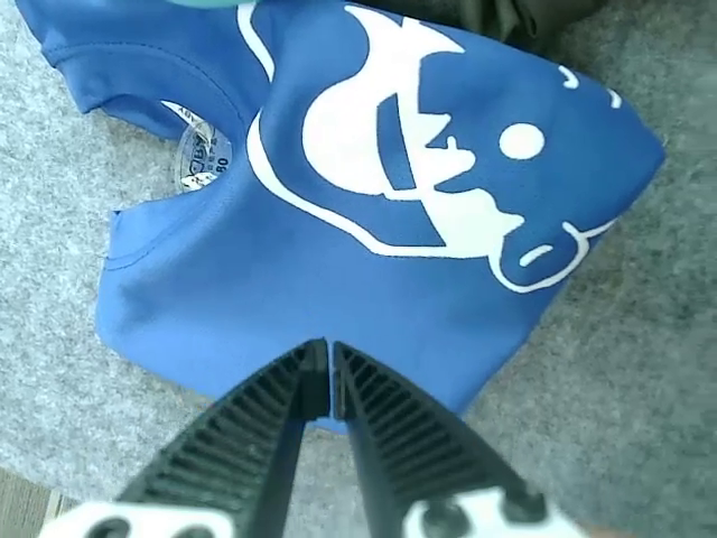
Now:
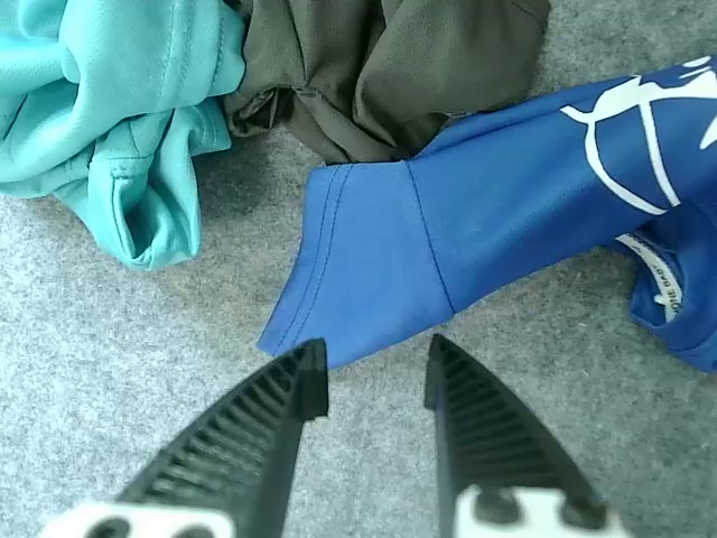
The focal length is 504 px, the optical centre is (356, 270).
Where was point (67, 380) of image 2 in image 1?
[86, 243]
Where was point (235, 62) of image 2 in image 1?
out of view
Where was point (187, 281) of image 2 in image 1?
hidden
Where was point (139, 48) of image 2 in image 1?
out of view
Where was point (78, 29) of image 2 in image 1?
out of view
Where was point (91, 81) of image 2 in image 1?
out of view
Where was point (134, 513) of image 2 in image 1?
on the gripper
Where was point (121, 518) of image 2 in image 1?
on the gripper
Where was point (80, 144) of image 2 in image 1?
out of view
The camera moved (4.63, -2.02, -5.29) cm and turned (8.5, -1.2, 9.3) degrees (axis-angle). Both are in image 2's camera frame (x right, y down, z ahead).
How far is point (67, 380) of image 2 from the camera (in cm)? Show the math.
In image 1: (86, 243)
Lens distortion: small
Corrected for the turn = (86, 243) rotated by (-8.5, 1.2, -9.3) degrees = (102, 361)
Shift in x = 102 − 67 = 35 px
Pixels from centre = 102 − 356 = -254 px
Depth = (focal length × move right − pixels from centre × move ahead) ÷ shift = (504 × 4.63 − (-254) × (-5.29)) ÷ 35 = (2333.52 − 1343.66) ÷ 35 = 989.86 ÷ 35 = 28.3 cm
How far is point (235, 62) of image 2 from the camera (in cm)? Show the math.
In image 1: out of view, so can't triangulate
Estimated depth ≈ 19.8 cm
